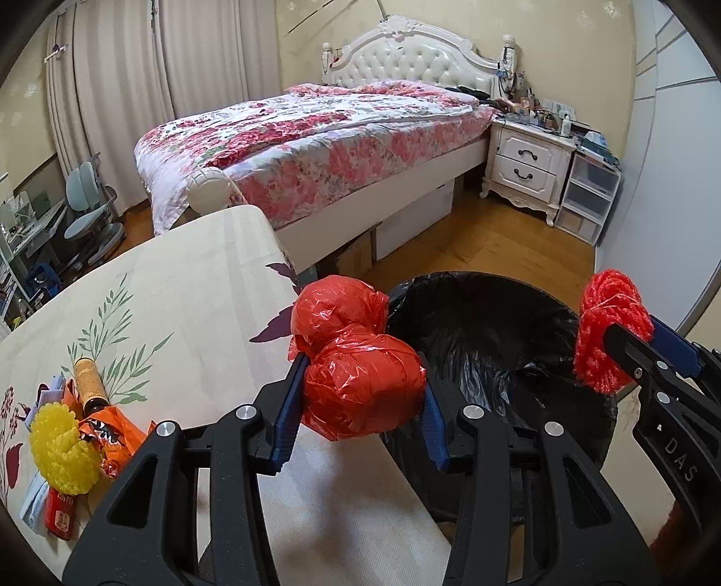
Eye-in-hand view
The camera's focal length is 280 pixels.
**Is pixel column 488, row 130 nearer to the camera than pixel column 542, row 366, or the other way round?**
pixel column 542, row 366

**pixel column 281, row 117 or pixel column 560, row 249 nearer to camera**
pixel column 281, row 117

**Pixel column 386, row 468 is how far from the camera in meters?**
about 0.121 meters

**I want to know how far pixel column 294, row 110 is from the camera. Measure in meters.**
about 0.936 meters

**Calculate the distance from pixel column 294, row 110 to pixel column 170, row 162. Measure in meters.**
about 0.561 meters

